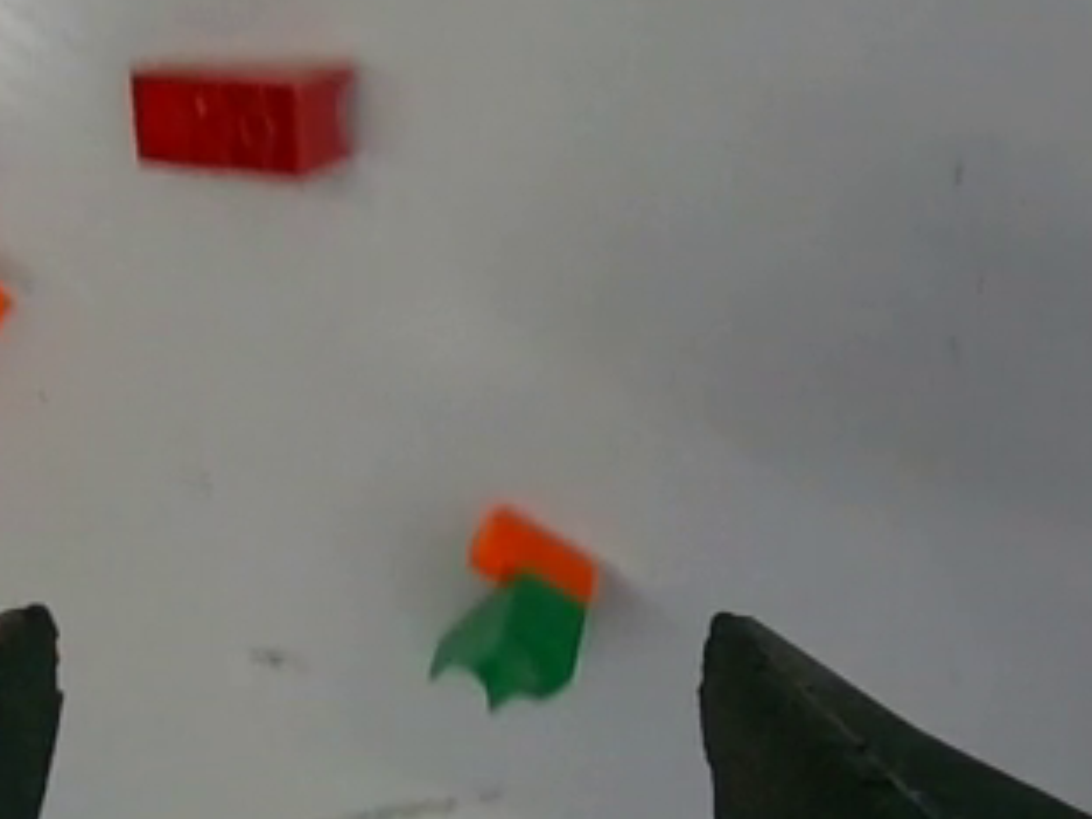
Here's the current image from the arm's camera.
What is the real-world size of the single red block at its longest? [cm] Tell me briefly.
Roughly 3.5 cm at its longest.

